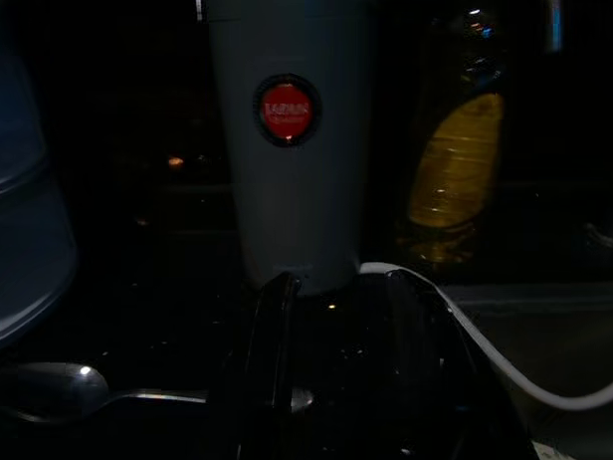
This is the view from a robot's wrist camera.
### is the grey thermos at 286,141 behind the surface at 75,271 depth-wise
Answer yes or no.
No

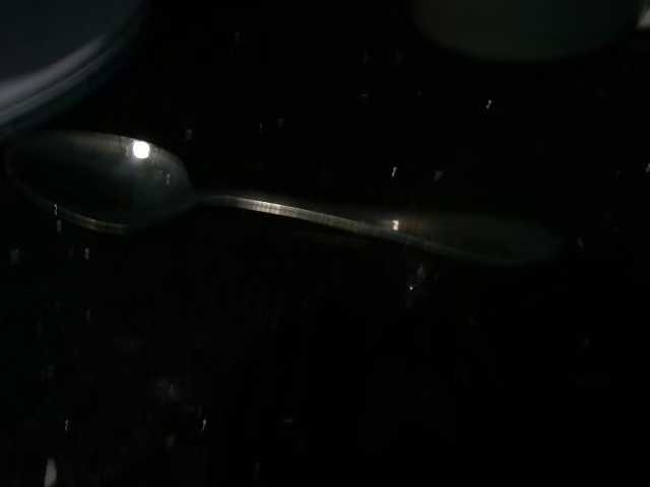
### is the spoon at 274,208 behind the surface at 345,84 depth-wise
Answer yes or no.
No

